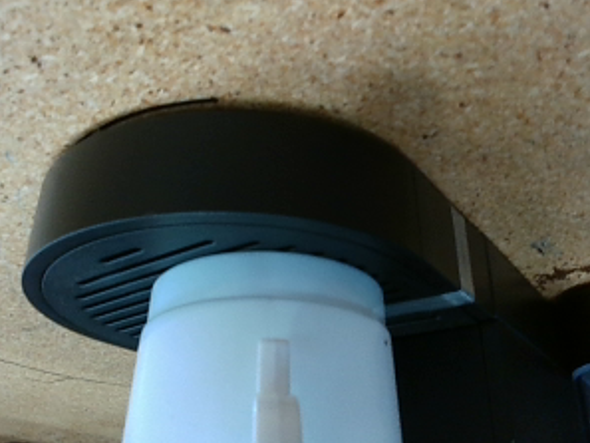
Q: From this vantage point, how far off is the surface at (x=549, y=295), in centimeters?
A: Depth: 24.9 centimeters.
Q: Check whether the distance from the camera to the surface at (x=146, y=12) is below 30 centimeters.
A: yes
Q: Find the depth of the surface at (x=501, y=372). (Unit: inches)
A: Its depth is about 7.1 inches.
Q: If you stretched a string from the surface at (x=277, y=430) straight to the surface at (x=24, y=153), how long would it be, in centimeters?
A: Straight line: 10.6 centimeters.
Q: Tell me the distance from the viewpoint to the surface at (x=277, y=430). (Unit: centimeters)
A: 10.1 centimeters or so.
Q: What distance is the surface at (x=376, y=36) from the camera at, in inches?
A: Looks like 4.9 inches.
